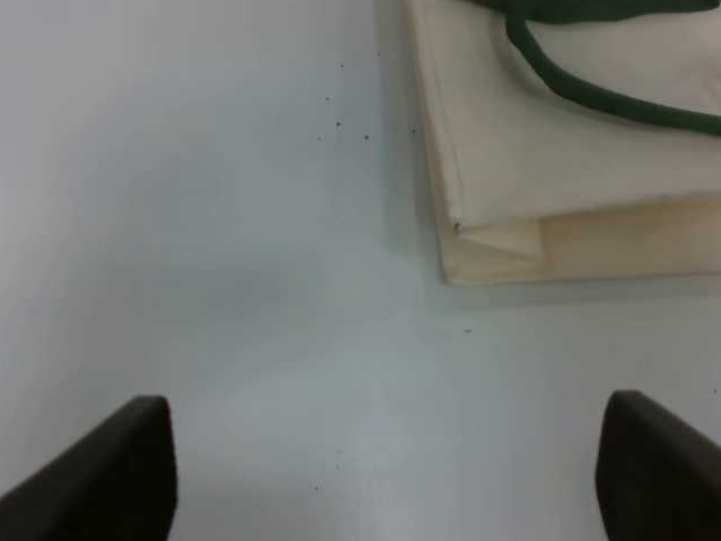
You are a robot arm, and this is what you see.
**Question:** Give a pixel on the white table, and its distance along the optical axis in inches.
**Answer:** x=203, y=225, 17.4 inches

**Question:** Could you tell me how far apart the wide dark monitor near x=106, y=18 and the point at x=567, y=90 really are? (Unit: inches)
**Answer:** Not in this picture

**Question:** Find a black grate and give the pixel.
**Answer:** Not in this picture

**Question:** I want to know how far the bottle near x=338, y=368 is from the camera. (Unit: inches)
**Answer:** Not visible

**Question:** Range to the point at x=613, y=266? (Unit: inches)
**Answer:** Approximately 15.9 inches

